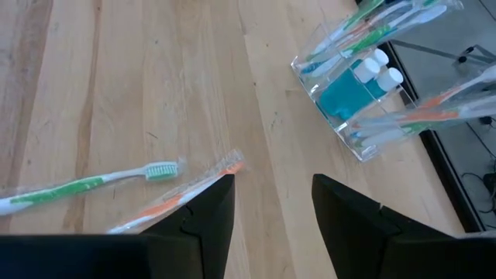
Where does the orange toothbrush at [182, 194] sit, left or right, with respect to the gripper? left
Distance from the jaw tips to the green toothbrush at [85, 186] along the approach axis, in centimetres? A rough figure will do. 9 cm
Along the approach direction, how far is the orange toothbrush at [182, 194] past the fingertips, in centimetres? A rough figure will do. 11 cm
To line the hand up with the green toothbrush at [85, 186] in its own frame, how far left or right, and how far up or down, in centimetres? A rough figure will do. 15 cm left, 6 cm down
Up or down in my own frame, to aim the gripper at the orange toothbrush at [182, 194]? down
